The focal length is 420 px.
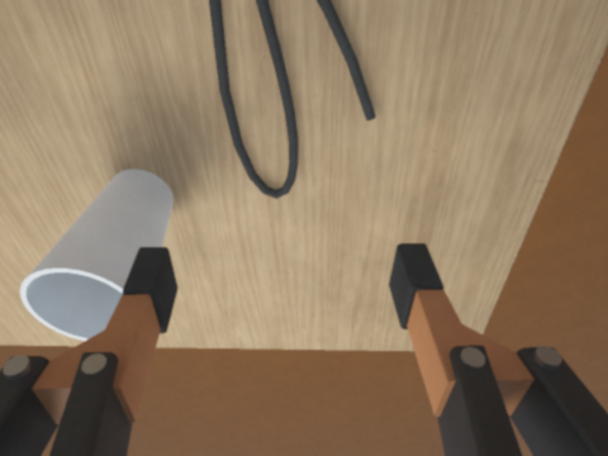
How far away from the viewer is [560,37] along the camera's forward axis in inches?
9.79

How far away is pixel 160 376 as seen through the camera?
2.038 meters

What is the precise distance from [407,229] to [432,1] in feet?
0.562

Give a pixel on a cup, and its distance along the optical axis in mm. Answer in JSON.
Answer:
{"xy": [98, 255], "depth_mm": 237}

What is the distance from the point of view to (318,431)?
238.8cm

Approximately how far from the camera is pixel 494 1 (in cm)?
23.7

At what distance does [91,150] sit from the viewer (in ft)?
1.001

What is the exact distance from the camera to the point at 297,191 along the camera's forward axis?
0.326m

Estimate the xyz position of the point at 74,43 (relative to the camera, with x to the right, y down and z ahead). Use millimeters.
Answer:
(-143, -114, 255)

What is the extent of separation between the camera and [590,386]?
77.59 inches

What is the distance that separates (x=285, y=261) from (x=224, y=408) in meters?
2.127

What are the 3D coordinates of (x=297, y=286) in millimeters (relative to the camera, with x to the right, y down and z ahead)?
(-7, 57, 401)

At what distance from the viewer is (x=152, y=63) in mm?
262

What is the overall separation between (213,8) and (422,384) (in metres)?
2.063

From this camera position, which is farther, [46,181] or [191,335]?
[191,335]

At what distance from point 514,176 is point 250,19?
21.6cm
